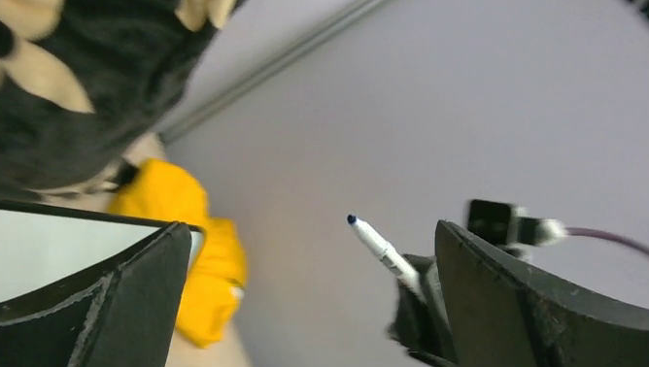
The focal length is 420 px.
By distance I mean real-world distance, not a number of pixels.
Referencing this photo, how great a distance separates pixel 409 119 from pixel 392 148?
6.7cm

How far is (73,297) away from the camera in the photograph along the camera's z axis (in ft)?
0.256

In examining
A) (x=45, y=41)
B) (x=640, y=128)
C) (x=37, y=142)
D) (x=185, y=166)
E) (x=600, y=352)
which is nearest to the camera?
(x=600, y=352)

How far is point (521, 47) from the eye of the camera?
2.715ft

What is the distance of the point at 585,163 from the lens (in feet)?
2.487

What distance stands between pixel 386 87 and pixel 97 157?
59.0cm

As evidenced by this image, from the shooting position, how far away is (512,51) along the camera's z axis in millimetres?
830

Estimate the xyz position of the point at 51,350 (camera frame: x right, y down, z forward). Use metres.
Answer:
(-0.047, 0.028, 0.070)

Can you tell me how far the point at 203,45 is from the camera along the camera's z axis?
425mm

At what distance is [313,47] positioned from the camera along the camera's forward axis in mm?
938

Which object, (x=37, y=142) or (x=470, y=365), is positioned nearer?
(x=470, y=365)

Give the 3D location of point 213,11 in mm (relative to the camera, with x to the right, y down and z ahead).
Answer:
(-109, -169, 404)

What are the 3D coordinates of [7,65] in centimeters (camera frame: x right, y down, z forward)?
(-26.7, -9.9, 34.0)

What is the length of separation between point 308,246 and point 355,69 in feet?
1.281

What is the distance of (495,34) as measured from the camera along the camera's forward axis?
84.5 centimetres

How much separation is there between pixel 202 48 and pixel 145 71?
0.204ft

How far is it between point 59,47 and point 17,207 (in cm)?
18.1

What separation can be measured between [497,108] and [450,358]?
2.163ft

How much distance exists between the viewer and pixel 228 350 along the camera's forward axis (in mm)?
735

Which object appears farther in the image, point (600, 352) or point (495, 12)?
point (495, 12)

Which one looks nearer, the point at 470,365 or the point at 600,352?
the point at 600,352

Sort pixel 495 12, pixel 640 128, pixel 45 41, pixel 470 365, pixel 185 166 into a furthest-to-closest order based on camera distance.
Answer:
pixel 185 166 > pixel 495 12 > pixel 640 128 > pixel 45 41 > pixel 470 365

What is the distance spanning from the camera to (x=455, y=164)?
815 millimetres
